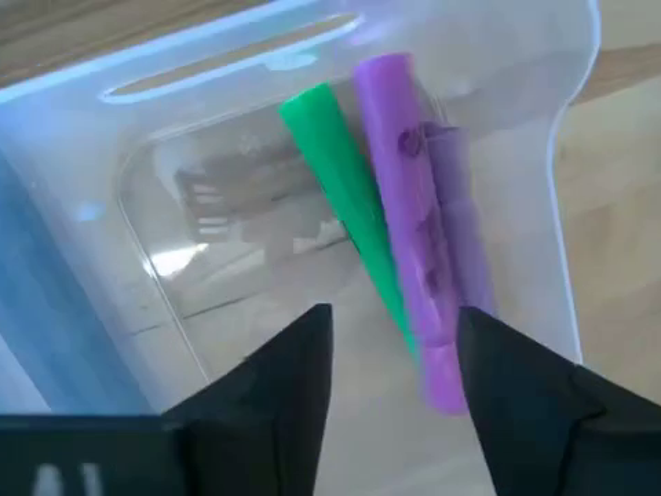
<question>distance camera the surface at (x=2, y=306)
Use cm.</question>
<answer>15.4cm</answer>
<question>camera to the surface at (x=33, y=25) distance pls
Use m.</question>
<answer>0.144m</answer>
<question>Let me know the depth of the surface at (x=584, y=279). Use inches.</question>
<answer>7.2in</answer>
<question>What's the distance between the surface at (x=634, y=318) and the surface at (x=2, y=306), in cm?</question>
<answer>24.8cm</answer>
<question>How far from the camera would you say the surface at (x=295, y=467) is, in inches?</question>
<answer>2.7in</answer>
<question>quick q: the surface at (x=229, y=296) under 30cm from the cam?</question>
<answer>yes</answer>
